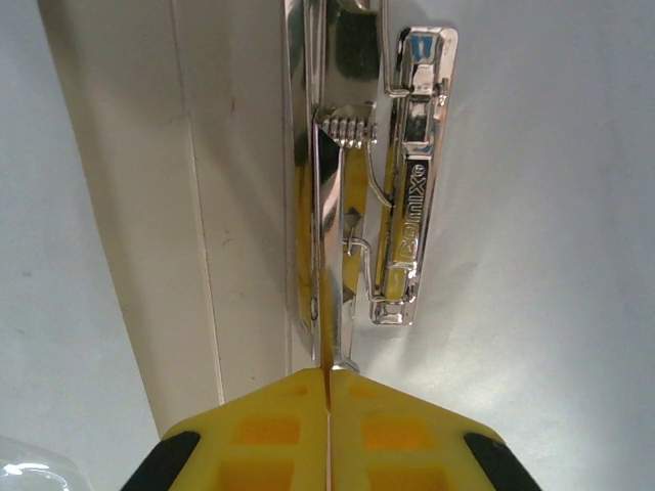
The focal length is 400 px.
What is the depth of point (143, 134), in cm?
8.4
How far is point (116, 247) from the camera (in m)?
0.10
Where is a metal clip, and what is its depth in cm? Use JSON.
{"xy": [338, 38], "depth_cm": 7.4}
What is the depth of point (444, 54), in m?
0.08
